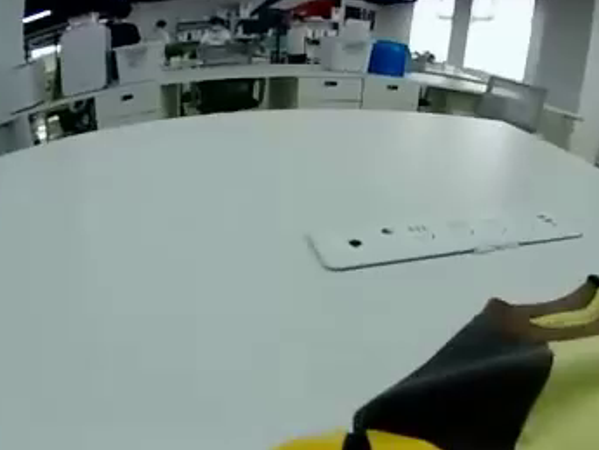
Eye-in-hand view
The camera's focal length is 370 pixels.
> When you look at this photo, can you tell me which of the two, the flat white strip at x=448, y=237 or point x=532, y=63, is positioned farther away from the camera that took it?
A: the flat white strip at x=448, y=237 B: point x=532, y=63
B
> I want to know how far the white table at x=92, y=322 is from the camera.
A: 65 centimeters B: 36 centimeters C: 20 centimeters
C
> What margin of depth does point x=481, y=160 have over point x=374, y=386?
A: 37 centimeters B: 378 centimeters C: 80 centimeters D: 174 centimeters
A
> How far into the scene is point x=261, y=211, counting from the camera?
A: 67 centimeters B: 48 centimeters C: 34 centimeters
C
> How much more remote from the camera is point x=546, y=289 than point x=125, y=398?
A: 54 centimeters B: 29 centimeters C: 8 centimeters D: 15 centimeters
C
> What's the range from the camera to point x=596, y=110?
A: 183 centimeters B: 312 centimeters C: 907 centimeters D: 532 centimeters
B
> Give me the direct distance from the white table at x=92, y=322 to point x=374, y=386.
A: 33 centimeters B: 62 centimeters C: 9 centimeters D: 17 centimeters
D
> Straight-line distance, the flat white strip at x=448, y=237 to point x=261, y=211?
A: 25 centimeters B: 11 centimeters C: 17 centimeters D: 38 centimeters
C
